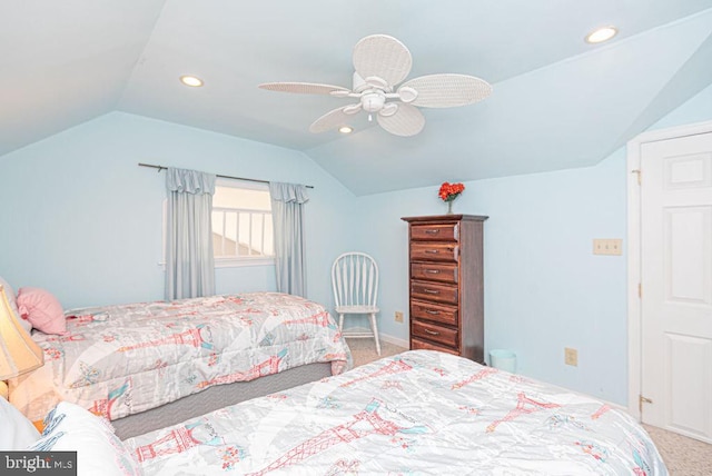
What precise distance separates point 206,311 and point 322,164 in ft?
8.11

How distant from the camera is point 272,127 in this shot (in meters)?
3.47

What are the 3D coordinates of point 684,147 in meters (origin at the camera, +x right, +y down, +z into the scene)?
(2.15, -0.59, 2.24)

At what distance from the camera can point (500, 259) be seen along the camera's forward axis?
332 cm

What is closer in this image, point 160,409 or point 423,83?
point 423,83

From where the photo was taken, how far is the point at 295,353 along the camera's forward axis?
8.70ft

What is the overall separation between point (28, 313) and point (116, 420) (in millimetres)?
783

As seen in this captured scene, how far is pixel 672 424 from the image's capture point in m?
2.30

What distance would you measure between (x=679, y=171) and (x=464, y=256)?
5.12ft

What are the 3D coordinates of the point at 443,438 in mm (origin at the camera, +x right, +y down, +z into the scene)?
(270, 620, 1058)

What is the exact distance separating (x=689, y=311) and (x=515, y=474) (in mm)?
2237

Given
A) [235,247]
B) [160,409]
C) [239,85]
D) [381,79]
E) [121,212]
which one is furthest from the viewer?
[235,247]

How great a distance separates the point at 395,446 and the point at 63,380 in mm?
1768

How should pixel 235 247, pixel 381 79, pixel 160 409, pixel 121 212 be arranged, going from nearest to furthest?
1. pixel 381 79
2. pixel 160 409
3. pixel 121 212
4. pixel 235 247

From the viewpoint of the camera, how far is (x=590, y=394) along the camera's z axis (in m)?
2.70

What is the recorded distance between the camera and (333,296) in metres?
4.59

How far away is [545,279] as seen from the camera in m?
3.00

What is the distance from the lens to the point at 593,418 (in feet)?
3.77

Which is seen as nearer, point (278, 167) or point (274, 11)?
point (274, 11)

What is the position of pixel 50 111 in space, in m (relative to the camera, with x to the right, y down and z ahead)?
(-2.07, -0.86, 2.32)

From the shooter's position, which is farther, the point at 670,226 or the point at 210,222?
the point at 210,222

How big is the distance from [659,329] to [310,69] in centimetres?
296

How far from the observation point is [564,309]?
2879 mm
